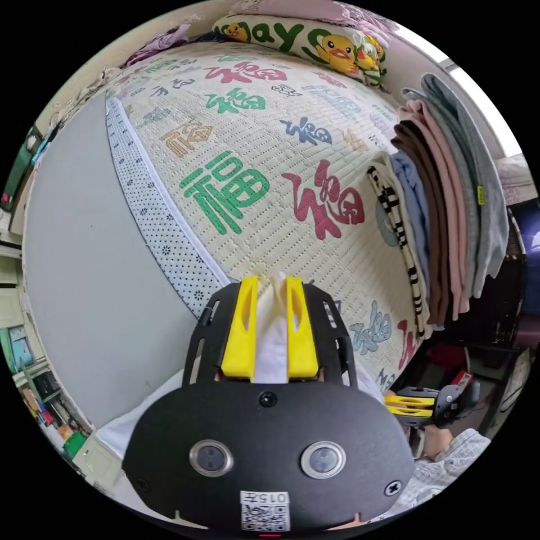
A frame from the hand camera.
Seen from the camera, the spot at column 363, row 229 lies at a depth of 20.5 cm.
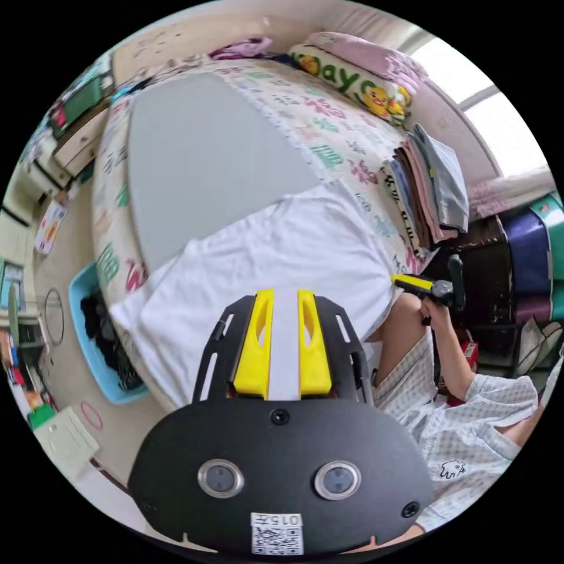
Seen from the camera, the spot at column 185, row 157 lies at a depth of 28.9 cm.
